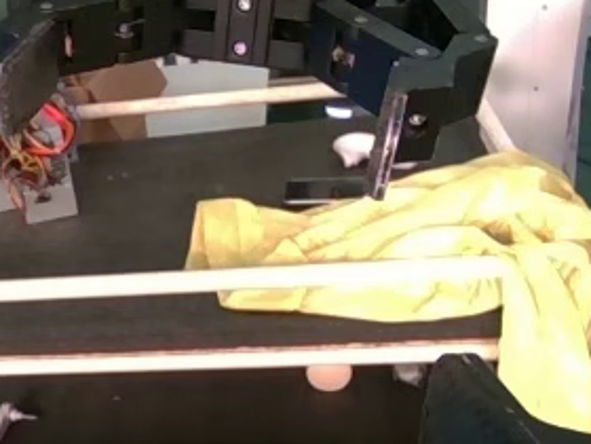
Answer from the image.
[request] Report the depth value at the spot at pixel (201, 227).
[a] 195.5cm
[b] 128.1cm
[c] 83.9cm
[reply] b
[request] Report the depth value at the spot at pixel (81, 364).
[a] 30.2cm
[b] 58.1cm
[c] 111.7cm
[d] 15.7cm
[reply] c
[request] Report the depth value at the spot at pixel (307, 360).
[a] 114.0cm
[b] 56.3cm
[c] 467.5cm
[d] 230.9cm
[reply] a
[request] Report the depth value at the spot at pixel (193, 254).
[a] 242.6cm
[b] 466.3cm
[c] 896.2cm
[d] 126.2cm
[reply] d
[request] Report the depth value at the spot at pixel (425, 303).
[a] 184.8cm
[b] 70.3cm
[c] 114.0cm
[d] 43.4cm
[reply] c
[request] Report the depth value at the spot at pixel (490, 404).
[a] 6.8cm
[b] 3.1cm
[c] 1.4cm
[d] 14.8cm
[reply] d
